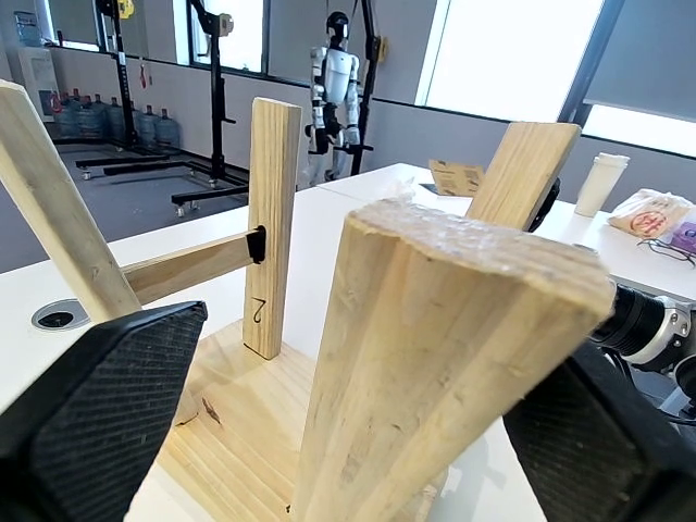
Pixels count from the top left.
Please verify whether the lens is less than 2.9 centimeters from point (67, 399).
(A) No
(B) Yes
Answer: (A) No
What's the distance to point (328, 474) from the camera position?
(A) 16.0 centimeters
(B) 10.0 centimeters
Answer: (B) 10.0 centimeters
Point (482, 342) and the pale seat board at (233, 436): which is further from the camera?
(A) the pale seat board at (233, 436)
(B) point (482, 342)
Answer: (A) the pale seat board at (233, 436)
